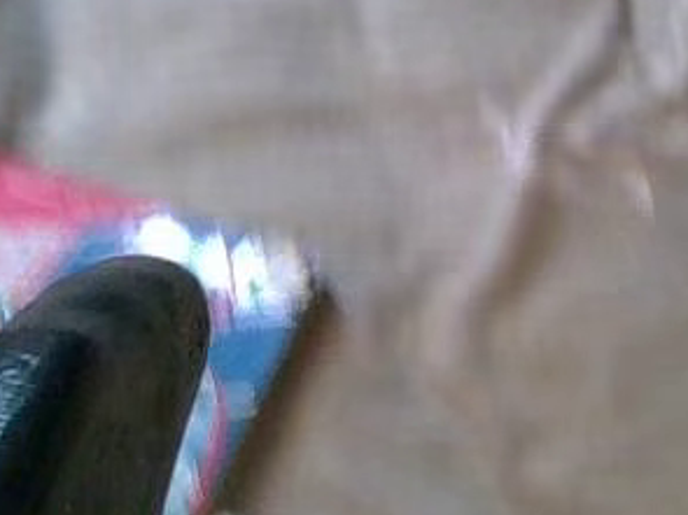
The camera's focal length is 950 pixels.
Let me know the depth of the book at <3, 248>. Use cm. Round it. Around 33 cm
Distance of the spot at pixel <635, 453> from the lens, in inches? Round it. Around 12 in
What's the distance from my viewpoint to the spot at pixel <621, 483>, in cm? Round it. Around 29 cm
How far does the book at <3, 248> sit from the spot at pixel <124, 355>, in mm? Around 269 mm
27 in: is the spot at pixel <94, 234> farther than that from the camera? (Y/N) N
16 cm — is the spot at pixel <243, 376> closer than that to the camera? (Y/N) N
